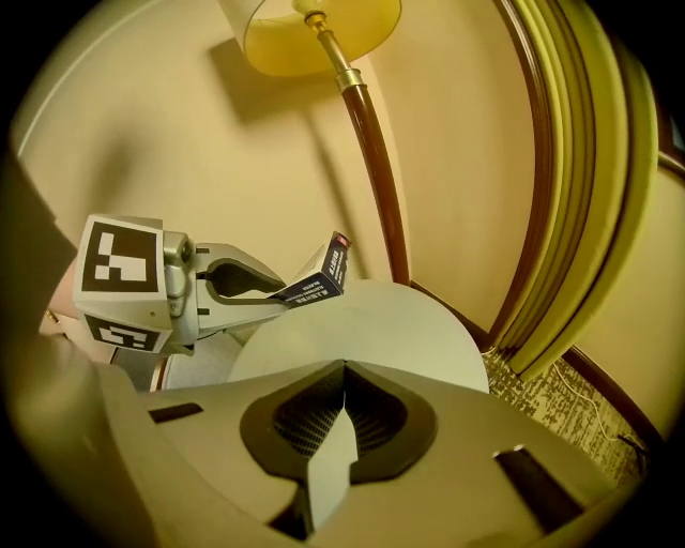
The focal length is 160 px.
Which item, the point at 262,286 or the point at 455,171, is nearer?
the point at 262,286

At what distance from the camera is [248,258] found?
178 mm

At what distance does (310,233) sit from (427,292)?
770 mm

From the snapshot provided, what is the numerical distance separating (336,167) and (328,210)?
17.8 cm

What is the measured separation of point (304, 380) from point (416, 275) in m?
1.02

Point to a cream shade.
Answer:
[297,47]

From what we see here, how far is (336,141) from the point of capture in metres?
0.52

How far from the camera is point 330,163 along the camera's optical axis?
1.820 ft

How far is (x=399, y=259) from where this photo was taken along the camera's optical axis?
0.52m

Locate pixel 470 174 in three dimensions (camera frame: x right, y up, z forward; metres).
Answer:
(0.413, 0.334, 0.393)

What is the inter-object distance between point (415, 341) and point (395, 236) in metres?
0.32

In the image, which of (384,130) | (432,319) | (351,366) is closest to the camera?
(351,366)

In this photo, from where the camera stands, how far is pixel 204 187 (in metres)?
0.42

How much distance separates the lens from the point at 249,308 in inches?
5.79

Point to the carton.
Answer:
[318,282]

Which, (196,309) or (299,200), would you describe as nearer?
(196,309)

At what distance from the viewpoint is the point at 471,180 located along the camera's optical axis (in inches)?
15.77

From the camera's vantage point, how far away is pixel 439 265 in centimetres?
74.4

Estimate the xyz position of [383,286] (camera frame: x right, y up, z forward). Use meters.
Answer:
(0.094, -0.022, 0.375)
